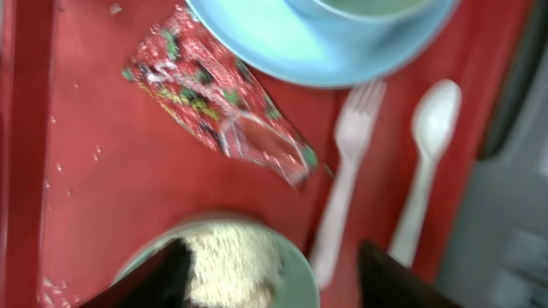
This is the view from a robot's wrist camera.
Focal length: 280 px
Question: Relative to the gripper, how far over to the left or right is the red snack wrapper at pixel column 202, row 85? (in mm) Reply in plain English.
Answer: The lateral shift required before the jaws line up with the red snack wrapper at pixel column 202, row 85 is 44 millimetres left.

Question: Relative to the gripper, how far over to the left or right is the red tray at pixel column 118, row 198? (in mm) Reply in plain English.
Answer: The lateral shift required before the jaws line up with the red tray at pixel column 118, row 198 is 99 millimetres left.

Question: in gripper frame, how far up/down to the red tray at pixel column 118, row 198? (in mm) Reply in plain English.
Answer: The up/down offset of the red tray at pixel column 118, row 198 from the tool axis, in the gripper frame, is 30 millimetres down.

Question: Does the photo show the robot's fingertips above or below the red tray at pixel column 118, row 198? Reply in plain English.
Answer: In the photo, the robot's fingertips are below the red tray at pixel column 118, row 198.

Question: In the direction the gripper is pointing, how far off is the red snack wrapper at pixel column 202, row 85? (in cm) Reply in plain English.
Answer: In the pointing direction, the distance still to close between the jaws and the red snack wrapper at pixel column 202, row 85 is 10.1 centimetres.

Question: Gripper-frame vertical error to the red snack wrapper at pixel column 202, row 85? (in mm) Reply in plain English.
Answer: The up/down move of the end effector in its own frame that lines it up with the red snack wrapper at pixel column 202, row 85 is 35 millimetres up.

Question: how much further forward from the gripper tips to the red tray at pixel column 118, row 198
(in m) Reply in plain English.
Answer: Measured along the approach axis, the fingertips are short of the red tray at pixel column 118, row 198 by 0.075 metres.

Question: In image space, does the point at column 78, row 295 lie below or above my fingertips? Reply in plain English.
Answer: In the image, the point at column 78, row 295 is below the fingertips.

